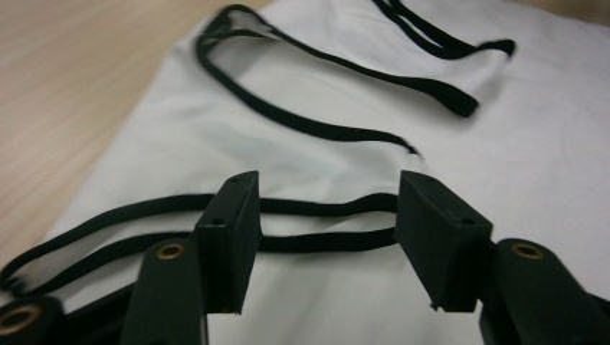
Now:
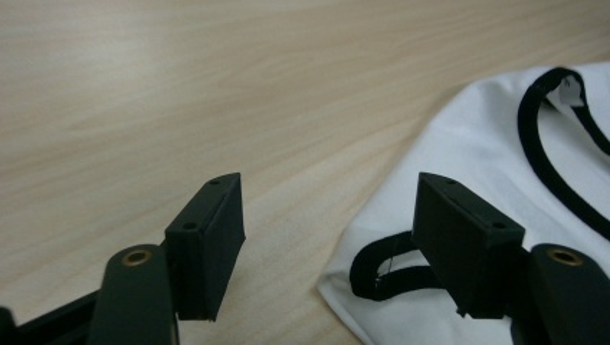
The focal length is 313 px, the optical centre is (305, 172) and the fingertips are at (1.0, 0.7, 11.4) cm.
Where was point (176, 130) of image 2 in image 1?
out of view
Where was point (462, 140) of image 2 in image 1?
[167, 109]
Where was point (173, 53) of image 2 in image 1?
out of view
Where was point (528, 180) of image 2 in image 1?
[242, 115]
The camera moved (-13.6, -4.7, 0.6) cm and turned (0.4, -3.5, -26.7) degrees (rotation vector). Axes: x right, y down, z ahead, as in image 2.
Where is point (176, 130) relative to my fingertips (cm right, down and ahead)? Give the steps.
Match in image 1: out of view, so can't triangulate
Estimated depth ≈ 15.3 cm
Right of the camera = (x - centre x) * depth / focal length = (176 - 305) * 15.3 / 313 = -6.3 cm
Down from the camera = (y - centre y) * depth / focal length = (130 - 172) * 15.3 / 313 = -2.1 cm
From the fingertips = (right, down, depth) - fingertips = (-6.3, -2.1, 15.3) - (1.0, 0.7, 11.4) = (-7.3, -2.8, 3.9) cm
Is that point where the fingertips would close? no
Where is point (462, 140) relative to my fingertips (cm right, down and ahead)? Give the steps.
Match in image 1: (167, 109)
Lens distortion: small
Corrected for the turn = (167, 109) rotated by (-0.4, 3.5, 26.7) degrees = (230, 63)
Parallax in x = 230 - 462 = -232 px
Pixels from centre = 230 - 305 = -75 px
Depth = (focal length * move right - pixels from centre * move ahead) / parallax = (313 * (-13.6) - (-75) * 0.6) / (-232) = (-4256.8 - (-45)) / (-232) = -4211.8 / (-232) = 18.2 cm
Right of the camera = (x - centre x) * depth / focal length = (462 - 305) * 18.2 / 313 = 9.1 cm
Down from the camera = (y - centre y) * depth / focal length = (140 - 172) * 18.2 / 313 = -1.9 cm
From the fingertips = (right, down, depth) - fingertips = (9.1, -1.9, 18.2) - (1.0, 0.7, 11.4) = (8.1, -2.6, 6.8) cm
Is that point where the fingertips would close? no
